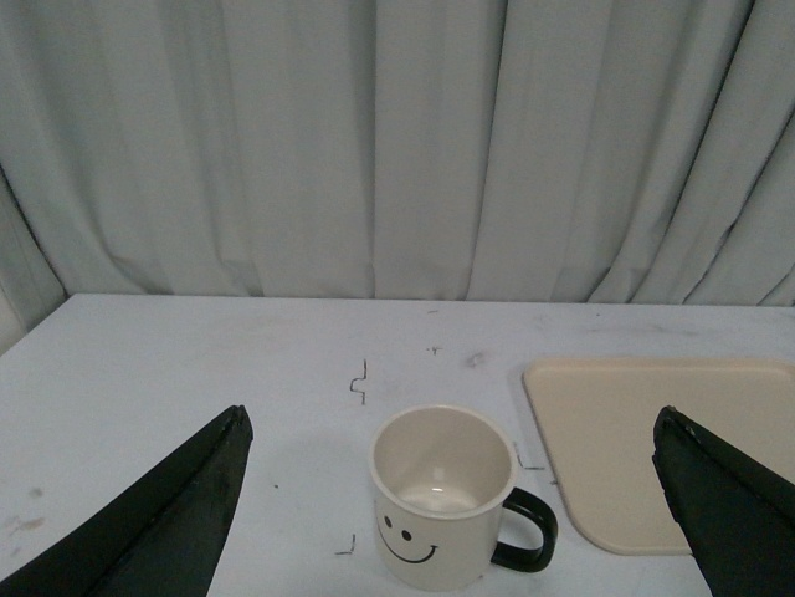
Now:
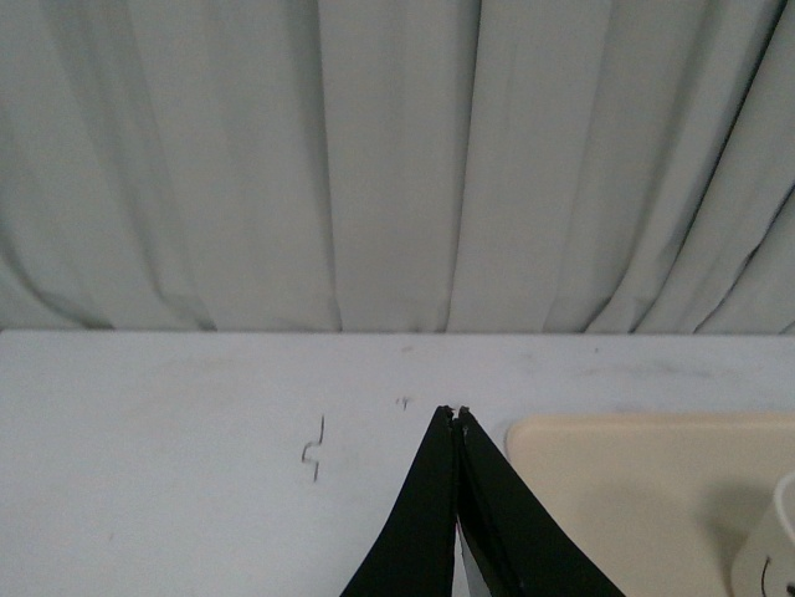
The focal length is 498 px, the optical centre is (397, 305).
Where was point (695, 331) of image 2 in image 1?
[683, 301]
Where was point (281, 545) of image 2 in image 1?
[340, 448]
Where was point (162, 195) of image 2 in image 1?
[232, 170]
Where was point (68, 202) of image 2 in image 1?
[154, 174]
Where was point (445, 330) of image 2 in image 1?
[465, 297]
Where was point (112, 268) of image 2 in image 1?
[182, 234]
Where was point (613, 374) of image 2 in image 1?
[612, 333]
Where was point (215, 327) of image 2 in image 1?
[263, 293]
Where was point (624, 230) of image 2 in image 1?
[621, 207]
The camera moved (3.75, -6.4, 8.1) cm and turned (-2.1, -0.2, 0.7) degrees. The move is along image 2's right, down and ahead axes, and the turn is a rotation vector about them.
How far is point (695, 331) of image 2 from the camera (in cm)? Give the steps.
In image 1: (683, 301)
Lens distortion: small
With the camera's turn undone = (683, 301) rotated by (2.1, 0.2, -0.7) degrees = (685, 279)
Parallax in y = 279 - 331 = -52 px
Pixels from centre = 279 - 305 = -26 px
Depth = (focal length * move down - pixels from centre * move ahead) / parallax = (498 * (-6.4) - (-26) * 8.1) / (-52) = (-3187.2 - (-210.6)) / (-52) = -2976.6 / (-52) = 57.2 cm
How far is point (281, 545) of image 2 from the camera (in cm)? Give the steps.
In image 1: (340, 448)
Lens distortion: small
With the camera's turn undone = (340, 448) rotated by (2.1, 0.2, -0.7) degrees = (344, 429)
Parallax in y = 429 - 545 = -116 px
Pixels from centre = 429 - 305 = 124 px
Depth = (focal length * move down - pixels from centre * move ahead) / parallax = (498 * (-6.4) - 124 * 8.1) / (-116) = (-3187.2 - 1004.4) / (-116) = -4191.6 / (-116) = 36.1 cm
